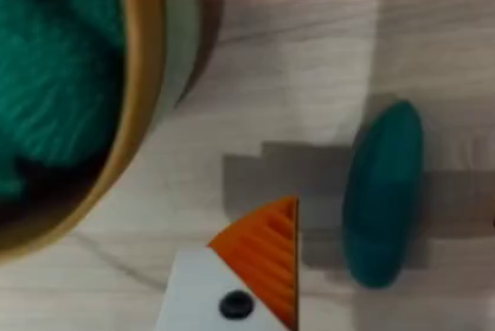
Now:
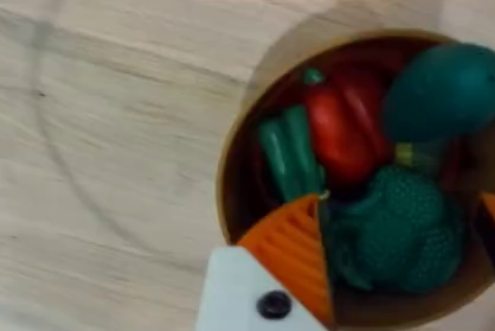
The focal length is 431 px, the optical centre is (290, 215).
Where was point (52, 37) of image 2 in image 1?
out of view
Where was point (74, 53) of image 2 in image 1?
out of view
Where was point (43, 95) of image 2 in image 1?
out of view
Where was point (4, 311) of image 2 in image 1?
out of view
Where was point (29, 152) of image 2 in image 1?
out of view
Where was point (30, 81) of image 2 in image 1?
out of view
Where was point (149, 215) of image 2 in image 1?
out of view
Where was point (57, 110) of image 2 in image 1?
out of view
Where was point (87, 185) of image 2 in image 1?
out of view
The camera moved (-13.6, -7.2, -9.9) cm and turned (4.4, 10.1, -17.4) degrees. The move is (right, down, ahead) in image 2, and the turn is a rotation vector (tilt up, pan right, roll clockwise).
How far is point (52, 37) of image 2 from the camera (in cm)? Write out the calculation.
In image 1: out of view, so can't triangulate
Estimated depth ~ 25.8 cm
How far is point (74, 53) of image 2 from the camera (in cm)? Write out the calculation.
In image 1: out of view, so can't triangulate
Estimated depth ~ 26.0 cm
